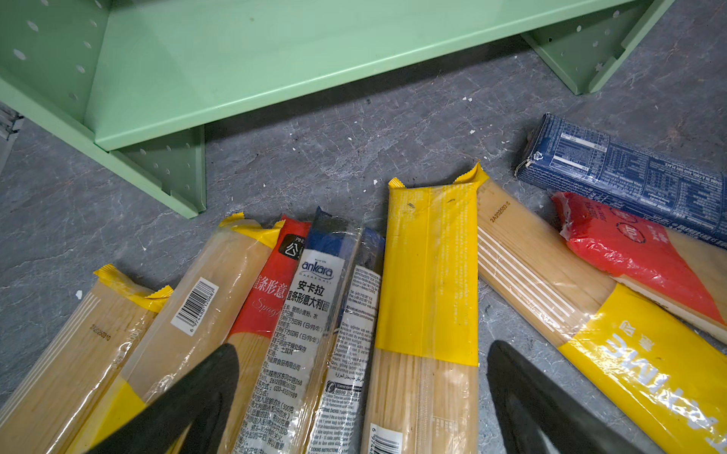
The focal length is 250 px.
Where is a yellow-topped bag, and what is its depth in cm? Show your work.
Position in the image: (422, 388)
Endpoints: (379, 306), (477, 310)
Span in pixels = √((477 - 379)² + (310 - 306)²) = 98 px
Real span ≈ 7.9 cm
Distance = focal length × real span / span in pixels = 250 × 7.9 / 98 = 20.2 cm
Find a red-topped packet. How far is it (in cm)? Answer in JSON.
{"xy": [665, 263], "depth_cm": 19.5}
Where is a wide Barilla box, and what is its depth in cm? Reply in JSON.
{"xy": [576, 159], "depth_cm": 25.2}
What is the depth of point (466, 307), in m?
0.203
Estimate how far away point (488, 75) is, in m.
0.354
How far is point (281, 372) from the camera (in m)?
0.184
